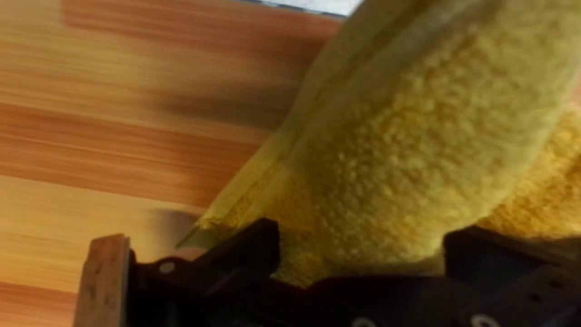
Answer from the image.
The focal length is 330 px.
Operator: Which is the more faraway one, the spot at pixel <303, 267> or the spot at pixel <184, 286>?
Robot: spot at pixel <303, 267>
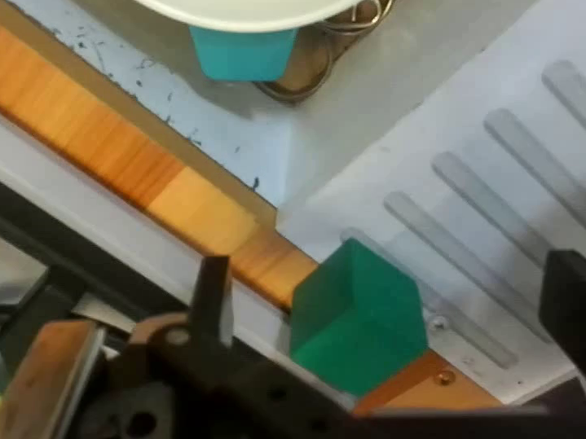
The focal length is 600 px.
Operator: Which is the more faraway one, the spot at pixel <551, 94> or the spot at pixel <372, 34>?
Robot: spot at pixel <372, 34>
